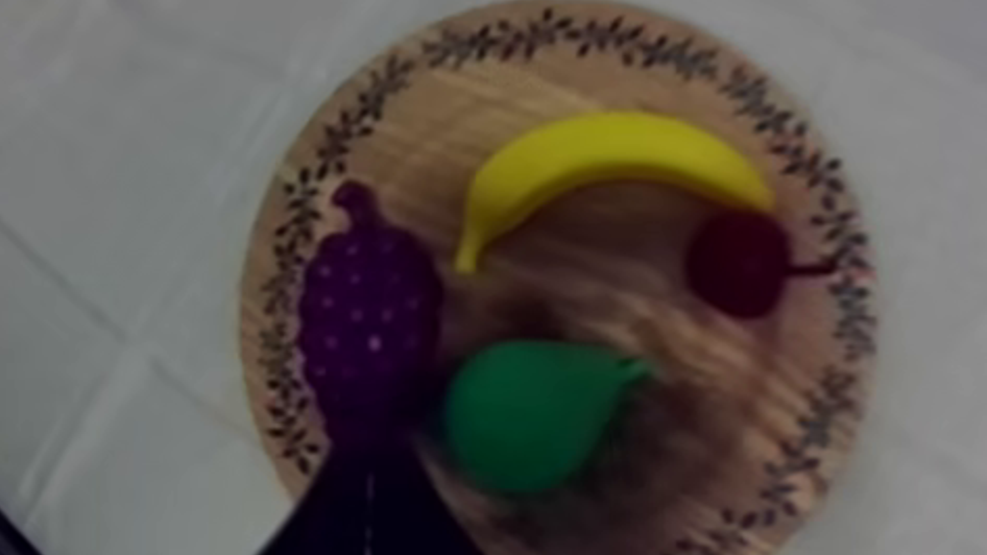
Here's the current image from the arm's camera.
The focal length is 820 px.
Using depth, how far is the small red fruit at [737, 259] from the banana at [606, 170]? A rough figure will do. Spell it out.
Answer:
Seventy-four millimetres
Using depth, how far is the round wooden board at [320, 159] from the green pear at [531, 414]? A rough figure will do. Spell it out.
Answer:
One hundred seventy-five millimetres
How wide is the green pear at [531, 414], for grasping purposes? A rough figure will do. Spell it out.
Answer:
Sixty-six millimetres
Need depth of the banana at [606, 170] from the camera. A rough figure will do. Spell it out.
Answer:
Three hundred fifty-two millimetres
Which lies at the greater depth: the small red fruit at [737, 259] or the round wooden board at [320, 159]?
Answer:
The round wooden board
